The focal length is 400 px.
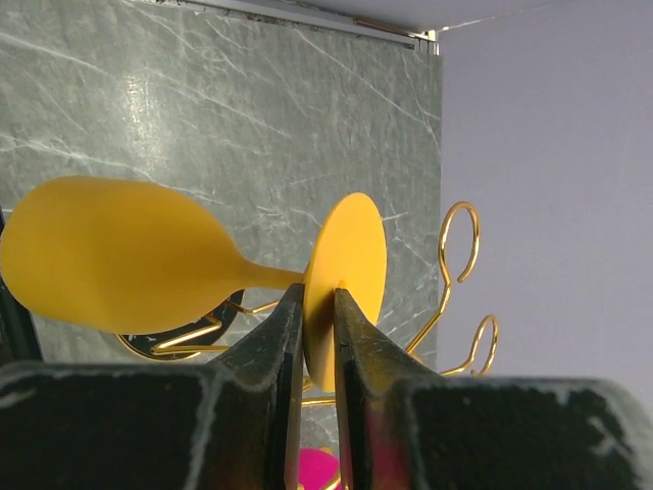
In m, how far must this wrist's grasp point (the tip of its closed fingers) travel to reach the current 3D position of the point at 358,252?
0.021

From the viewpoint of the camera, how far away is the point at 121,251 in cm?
15.2

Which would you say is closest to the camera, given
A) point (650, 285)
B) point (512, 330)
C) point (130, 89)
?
point (130, 89)

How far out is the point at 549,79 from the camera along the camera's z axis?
2.073 feet

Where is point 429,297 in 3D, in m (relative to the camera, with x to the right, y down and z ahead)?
(0.220, 0.106, 0.851)

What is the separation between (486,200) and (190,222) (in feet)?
2.268

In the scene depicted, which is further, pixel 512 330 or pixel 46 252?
pixel 512 330

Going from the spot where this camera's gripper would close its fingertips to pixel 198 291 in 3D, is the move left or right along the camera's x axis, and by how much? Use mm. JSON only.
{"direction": "left", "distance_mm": 54}

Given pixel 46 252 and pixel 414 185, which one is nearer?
pixel 46 252

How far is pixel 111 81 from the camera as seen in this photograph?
1.184ft

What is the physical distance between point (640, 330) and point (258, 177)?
629mm

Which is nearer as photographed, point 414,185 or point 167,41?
point 167,41

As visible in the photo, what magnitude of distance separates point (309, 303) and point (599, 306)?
27.78 inches

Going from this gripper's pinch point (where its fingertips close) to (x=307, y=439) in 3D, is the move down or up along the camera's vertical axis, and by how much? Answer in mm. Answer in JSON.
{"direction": "down", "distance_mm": 288}

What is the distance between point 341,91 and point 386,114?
112 millimetres

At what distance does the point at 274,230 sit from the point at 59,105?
0.266 meters

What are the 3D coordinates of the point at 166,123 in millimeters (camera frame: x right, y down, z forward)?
(-161, -126, 403)

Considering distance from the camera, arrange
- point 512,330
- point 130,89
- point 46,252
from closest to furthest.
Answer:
point 46,252
point 130,89
point 512,330

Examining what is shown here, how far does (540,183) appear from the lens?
2.227 feet

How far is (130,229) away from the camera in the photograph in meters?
0.156

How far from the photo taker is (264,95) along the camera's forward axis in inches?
18.89

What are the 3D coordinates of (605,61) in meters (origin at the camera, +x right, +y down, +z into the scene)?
(0.409, -0.271, 0.577)

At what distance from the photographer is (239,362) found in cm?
8.4

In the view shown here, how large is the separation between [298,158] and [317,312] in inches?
16.90

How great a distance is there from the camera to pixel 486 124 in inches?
28.39

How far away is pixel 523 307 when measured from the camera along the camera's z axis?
2.454 ft

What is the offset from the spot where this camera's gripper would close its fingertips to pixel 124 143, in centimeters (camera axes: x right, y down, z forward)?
(-19.2, -11.8, 22.8)
